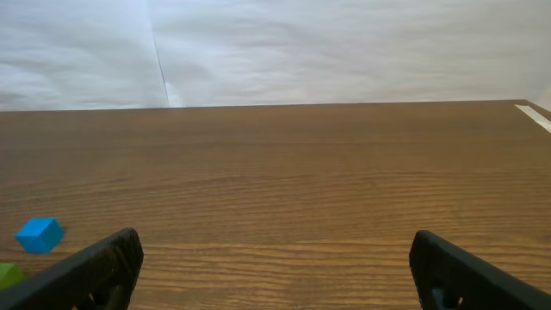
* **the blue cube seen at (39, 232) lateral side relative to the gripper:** left
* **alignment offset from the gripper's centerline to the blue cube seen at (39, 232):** left 25 cm, down 14 cm
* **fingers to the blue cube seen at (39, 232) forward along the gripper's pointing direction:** 15 cm
